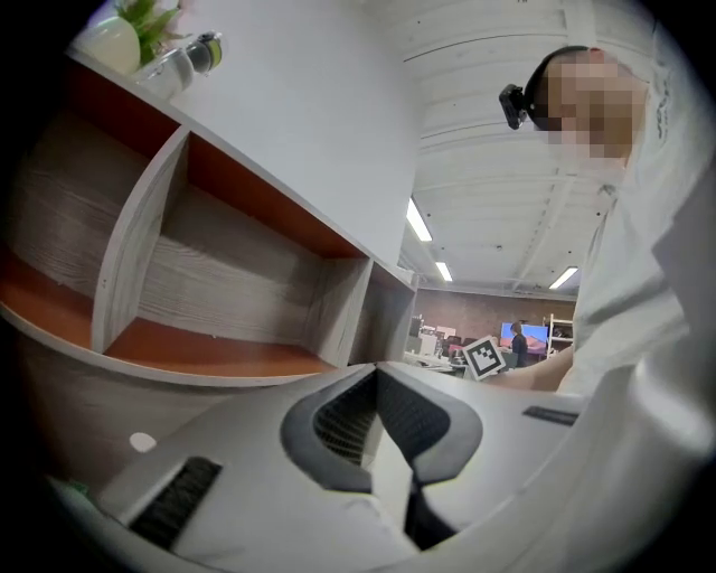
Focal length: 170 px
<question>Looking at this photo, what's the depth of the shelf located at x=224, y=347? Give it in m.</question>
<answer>0.191 m</answer>
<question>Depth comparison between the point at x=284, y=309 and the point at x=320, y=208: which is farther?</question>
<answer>the point at x=320, y=208</answer>
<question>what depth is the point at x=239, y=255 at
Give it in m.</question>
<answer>0.239 m</answer>
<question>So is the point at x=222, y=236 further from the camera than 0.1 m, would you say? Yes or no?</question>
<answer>yes</answer>
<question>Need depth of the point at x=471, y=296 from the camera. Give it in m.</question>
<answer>4.445 m</answer>
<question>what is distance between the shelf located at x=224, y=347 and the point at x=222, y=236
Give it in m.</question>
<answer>0.167 m</answer>
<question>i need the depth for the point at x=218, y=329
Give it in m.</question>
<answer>0.217 m</answer>
